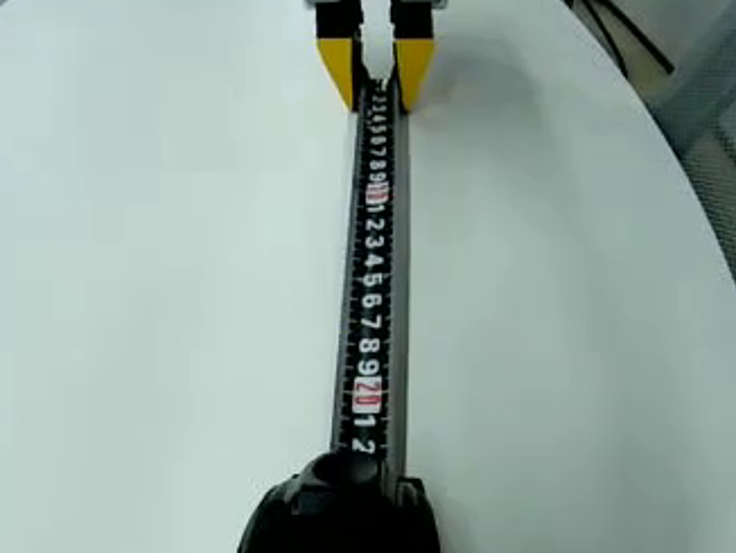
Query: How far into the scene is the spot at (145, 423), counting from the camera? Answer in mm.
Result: about 182 millimeters
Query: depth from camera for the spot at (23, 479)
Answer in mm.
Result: about 168 millimeters
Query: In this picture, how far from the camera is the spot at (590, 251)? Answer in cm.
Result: about 21.9 centimeters
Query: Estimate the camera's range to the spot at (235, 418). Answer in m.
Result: about 0.181 meters
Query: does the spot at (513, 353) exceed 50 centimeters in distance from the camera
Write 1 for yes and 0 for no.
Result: 0
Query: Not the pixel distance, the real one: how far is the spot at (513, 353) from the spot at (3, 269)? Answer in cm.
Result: about 30.8 centimeters
